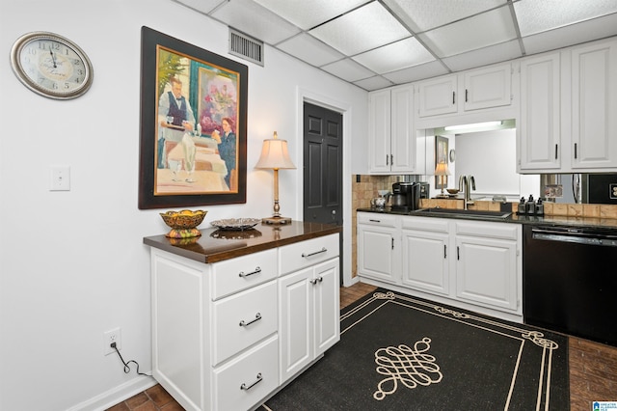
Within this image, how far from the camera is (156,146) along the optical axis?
1892mm

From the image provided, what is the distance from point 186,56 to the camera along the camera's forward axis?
79.3 inches

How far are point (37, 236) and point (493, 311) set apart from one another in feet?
11.3

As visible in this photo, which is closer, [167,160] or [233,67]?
[167,160]

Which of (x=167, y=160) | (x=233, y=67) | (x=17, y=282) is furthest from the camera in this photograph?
(x=233, y=67)

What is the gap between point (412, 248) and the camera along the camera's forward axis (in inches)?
132

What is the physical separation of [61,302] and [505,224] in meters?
3.26

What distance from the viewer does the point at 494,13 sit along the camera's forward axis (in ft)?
7.09

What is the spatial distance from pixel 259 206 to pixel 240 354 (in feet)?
4.15

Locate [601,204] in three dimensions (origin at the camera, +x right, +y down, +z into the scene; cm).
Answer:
(262, -1, 277)

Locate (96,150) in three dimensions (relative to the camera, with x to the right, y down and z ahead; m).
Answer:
(-1.15, -0.30, 1.68)

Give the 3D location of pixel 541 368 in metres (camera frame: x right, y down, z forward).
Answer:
(1.55, 1.08, 2.05)

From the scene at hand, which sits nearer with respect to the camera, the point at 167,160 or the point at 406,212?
the point at 167,160

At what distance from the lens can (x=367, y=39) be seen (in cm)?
252

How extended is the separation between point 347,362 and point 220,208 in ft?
4.63

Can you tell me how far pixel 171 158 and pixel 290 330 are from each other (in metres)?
1.30

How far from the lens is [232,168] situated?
91.7 inches

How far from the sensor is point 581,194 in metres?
2.86

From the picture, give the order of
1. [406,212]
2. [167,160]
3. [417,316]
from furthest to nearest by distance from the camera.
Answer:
[406,212] → [417,316] → [167,160]

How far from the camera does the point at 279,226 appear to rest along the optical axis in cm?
228

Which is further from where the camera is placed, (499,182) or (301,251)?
(499,182)

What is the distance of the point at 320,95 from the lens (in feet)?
10.4

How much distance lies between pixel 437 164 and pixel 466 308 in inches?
67.7
